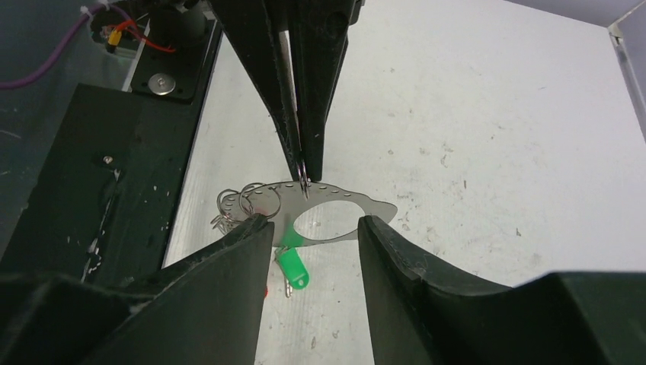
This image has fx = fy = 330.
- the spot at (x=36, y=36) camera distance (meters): 0.38
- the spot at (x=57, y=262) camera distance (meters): 0.30
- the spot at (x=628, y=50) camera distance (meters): 0.65
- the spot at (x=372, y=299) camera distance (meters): 0.10
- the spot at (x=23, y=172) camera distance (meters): 0.33
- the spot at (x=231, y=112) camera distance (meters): 0.40
